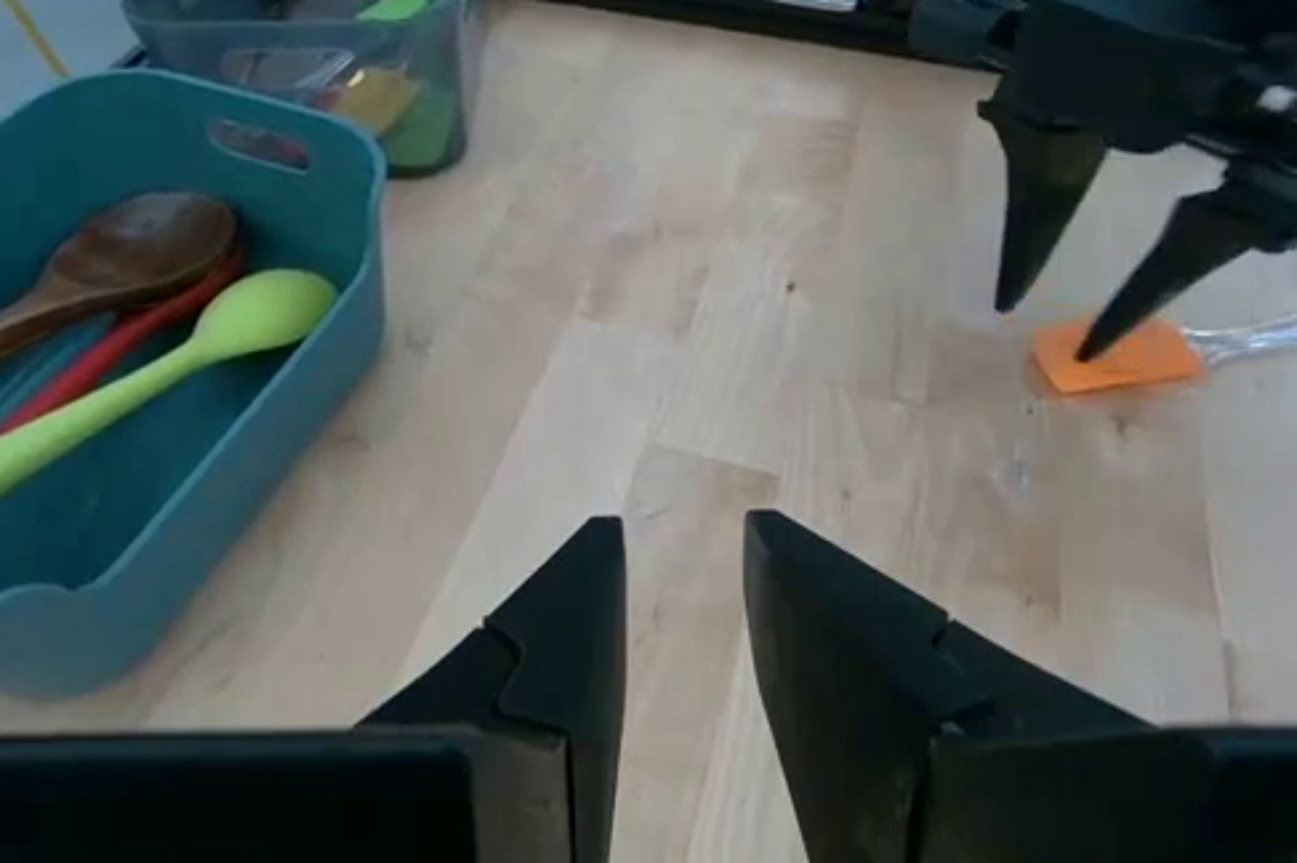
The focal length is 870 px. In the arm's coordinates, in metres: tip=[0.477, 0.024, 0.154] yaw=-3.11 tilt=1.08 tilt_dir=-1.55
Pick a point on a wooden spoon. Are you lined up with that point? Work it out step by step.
Wooden spoon: pixel (59, 291)
Going straight down, the gripper lands at: (625, 857)
Offset right in the picture ≈ -0.189 m
Offset up in the picture ≈ 0.160 m
Picture right, in the arm's axes = (cos(yaw), sin(yaw)) = (cos(-3.11), sin(-3.11)) = (-1.000, -0.032)
Picture up, in the arm's axes = (-sin(yaw), cos(yaw)) = (0.032, -1.000)
Move = offset right · picture right + offset up · picture up = -0.189 · (-1.000, -0.032) + 0.160 · (0.032, -1.000) = (0.194, -0.154) m
Target = tip + move = (0.477, 0.024) + (0.194, -0.154) = (0.671, -0.130) m
Length of the move = √(0.194² + (-0.154)²) = 0.248 m
Lined up (within 0.02 m)? 0.248 ≥ 0.02, so no
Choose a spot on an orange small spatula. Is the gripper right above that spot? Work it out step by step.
Orange small spatula: pixel (1117, 360)
Going straight down, the gripper lands at: (625, 857)
Offset right in the picture ≈ 0.189 m
Offset up in the picture ≈ 0.165 m
Picture right, in the arm's axes = (cos(yaw), sin(yaw)) = (cos(-3.11), sin(-3.11)) = (-1.000, -0.032)
Picture up, in the arm's axes = (-sin(yaw), cos(yaw)) = (0.032, -1.000)
Move = offset right · picture right + offset up · picture up = 0.189 · (-1.000, -0.032) + 0.165 · (0.032, -1.000) = (-0.184, -0.171) m
Target = tip + move = (0.477, 0.024) + (-0.184, -0.171) = (0.293, -0.147) m
Length of the move = √((-0.184)² + (-0.171)²) = 0.251 m
Lined up (within 0.02 m)? 0.251 ≥ 0.02, so no
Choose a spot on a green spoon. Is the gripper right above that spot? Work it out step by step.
Green spoon: pixel (83, 411)
Going straight down, the gripper lands at: (625, 857)
Offset right in the picture ≈ -0.159 m
Offset up in the picture ≈ 0.105 m
Picture right, in the arm's axes = (cos(yaw), sin(yaw)) = (cos(-3.11), sin(-3.11)) = (-1.000, -0.032)
Picture up, in the arm's axes = (-sin(yaw), cos(yaw)) = (0.032, -1.000)
Move = offset right · picture right + offset up · picture up = -0.159 · (-1.000, -0.032) + 0.105 · (0.032, -1.000) = (0.162, -0.100) m
Target = tip + move = (0.477, 0.024) + (0.162, -0.100) = (0.639, -0.076) m
Length of the move = √(0.162² + (-0.100)²) = 0.190 m
Lined up (within 0.02 m)? 0.190 ≥ 0.02, so no
